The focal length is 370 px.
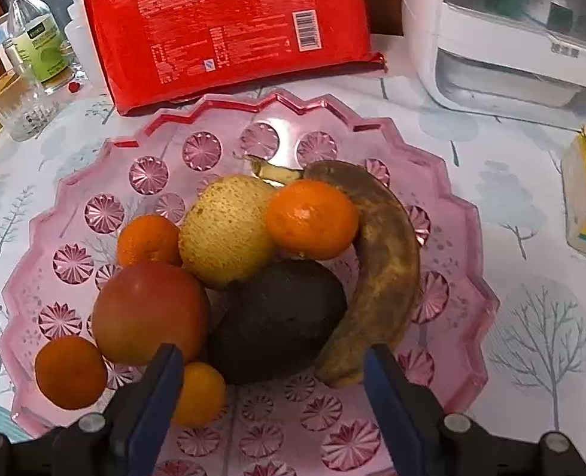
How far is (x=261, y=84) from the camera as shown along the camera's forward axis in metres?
0.37

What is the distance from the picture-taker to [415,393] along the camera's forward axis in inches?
3.45

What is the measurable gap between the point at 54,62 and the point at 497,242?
1.993 feet

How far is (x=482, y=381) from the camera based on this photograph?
129mm

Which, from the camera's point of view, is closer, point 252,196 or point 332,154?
point 252,196

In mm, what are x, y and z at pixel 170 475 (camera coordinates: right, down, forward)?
(-58, 114, 141)

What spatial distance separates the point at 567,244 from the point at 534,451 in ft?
0.80

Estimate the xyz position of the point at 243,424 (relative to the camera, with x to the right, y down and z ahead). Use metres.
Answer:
(-0.026, 0.102, 0.180)

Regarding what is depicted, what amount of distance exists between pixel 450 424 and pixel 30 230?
25.4 cm

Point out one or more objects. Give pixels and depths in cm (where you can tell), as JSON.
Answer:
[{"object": "pink glass tray", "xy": [446, 322]}, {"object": "small yellow-orange fruit", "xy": [200, 394], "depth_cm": 16.7}, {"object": "avocado", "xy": [278, 322], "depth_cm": 17.3}]

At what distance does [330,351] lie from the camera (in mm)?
161

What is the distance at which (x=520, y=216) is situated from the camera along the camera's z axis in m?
0.26

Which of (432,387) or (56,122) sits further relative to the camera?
(56,122)

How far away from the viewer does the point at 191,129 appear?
0.839 ft

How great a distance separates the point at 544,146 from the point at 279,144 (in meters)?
0.27

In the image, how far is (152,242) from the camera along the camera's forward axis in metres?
0.21

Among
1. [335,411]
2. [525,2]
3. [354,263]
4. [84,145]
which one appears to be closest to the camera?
[335,411]

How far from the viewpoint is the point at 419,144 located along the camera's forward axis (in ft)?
1.00
